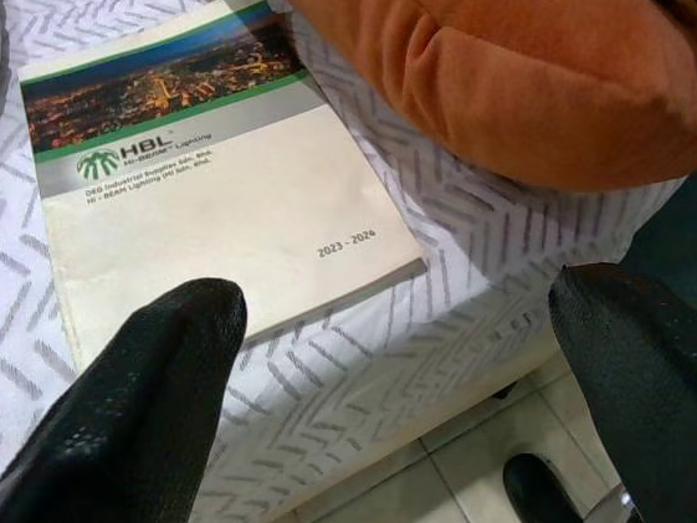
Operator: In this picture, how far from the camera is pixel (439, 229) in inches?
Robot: 12.4 in
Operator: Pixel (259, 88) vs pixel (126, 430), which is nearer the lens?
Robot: pixel (126, 430)
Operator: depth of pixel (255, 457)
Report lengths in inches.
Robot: 12.2 in
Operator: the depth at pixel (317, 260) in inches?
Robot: 11.9 in
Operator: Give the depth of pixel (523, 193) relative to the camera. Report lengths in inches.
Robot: 13.0 in
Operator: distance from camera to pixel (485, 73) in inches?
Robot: 8.2 in
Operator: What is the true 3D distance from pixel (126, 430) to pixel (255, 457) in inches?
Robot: 10.7 in
